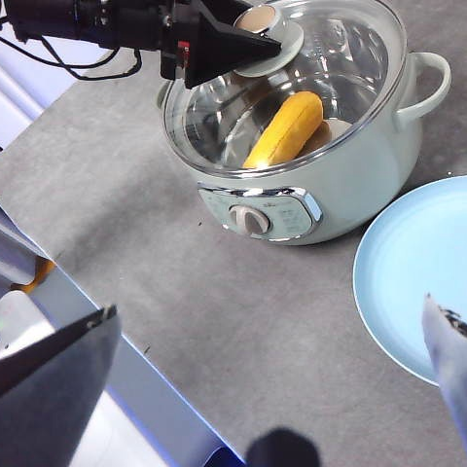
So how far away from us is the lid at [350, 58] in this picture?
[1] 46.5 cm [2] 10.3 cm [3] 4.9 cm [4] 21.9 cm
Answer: [1]
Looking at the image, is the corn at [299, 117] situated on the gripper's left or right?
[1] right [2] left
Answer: [1]
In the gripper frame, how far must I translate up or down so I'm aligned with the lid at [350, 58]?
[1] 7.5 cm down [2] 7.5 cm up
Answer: [2]
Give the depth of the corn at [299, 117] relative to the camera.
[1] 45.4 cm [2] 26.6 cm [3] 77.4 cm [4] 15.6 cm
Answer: [1]
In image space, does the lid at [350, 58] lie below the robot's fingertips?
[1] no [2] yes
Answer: [1]
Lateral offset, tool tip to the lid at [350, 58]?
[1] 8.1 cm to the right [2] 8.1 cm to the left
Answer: [1]
